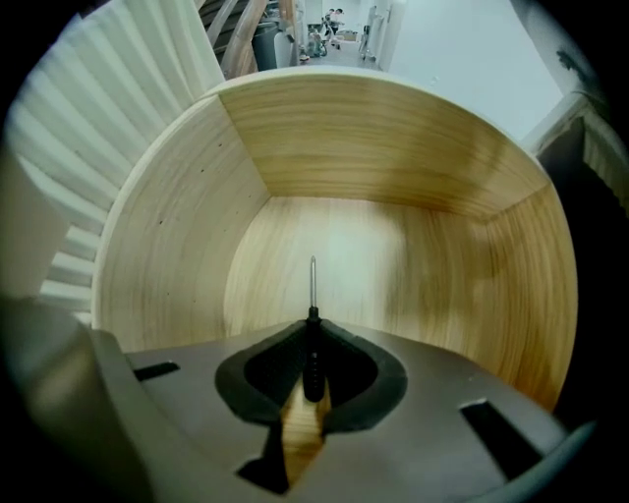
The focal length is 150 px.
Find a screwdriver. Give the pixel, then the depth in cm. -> (313, 293), 12 centimeters
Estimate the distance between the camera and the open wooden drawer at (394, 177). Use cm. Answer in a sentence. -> I'd say 10 centimeters.
